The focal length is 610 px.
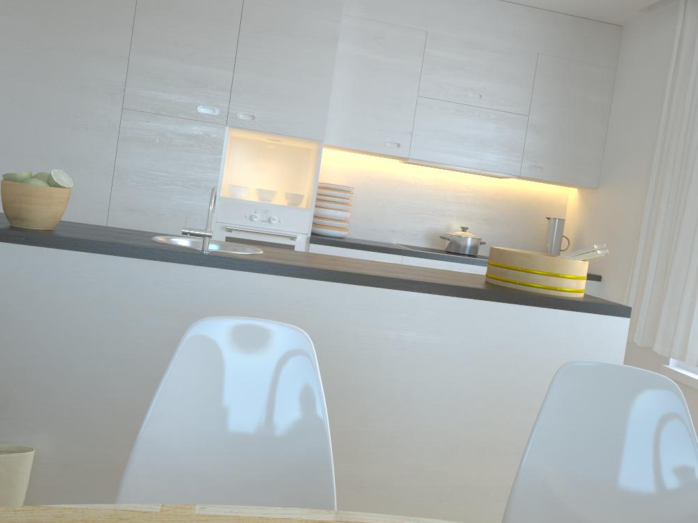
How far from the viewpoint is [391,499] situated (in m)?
2.13

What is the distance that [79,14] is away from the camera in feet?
11.2

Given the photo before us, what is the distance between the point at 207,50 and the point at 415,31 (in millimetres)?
1367

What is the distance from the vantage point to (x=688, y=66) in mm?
3431

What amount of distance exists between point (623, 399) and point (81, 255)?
1.54 m

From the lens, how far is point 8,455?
179 centimetres

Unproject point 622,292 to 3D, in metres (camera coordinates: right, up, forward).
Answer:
(1.75, -0.20, 3.92)

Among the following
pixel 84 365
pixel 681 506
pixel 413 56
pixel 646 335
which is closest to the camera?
pixel 681 506

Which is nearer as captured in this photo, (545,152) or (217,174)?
(217,174)

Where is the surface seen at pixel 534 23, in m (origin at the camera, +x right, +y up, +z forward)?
(1.27, 1.63, 4.09)

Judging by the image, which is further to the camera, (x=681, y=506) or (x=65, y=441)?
(x=65, y=441)

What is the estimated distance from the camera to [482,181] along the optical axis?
4559 mm

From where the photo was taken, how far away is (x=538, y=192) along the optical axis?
4.64 meters

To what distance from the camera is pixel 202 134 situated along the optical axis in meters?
3.62

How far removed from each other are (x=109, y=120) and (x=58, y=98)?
0.30 m

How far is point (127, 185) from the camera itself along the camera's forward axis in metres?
3.58

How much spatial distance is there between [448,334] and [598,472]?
0.81m

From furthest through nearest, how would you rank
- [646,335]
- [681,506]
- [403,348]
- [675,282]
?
[646,335] > [675,282] > [403,348] > [681,506]

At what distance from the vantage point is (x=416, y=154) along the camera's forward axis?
4.05 metres

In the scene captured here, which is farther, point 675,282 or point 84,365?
point 675,282

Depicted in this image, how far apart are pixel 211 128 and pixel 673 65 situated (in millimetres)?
2767

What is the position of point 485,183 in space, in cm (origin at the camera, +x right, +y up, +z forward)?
(103, 59, 456)

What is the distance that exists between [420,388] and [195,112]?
230 cm
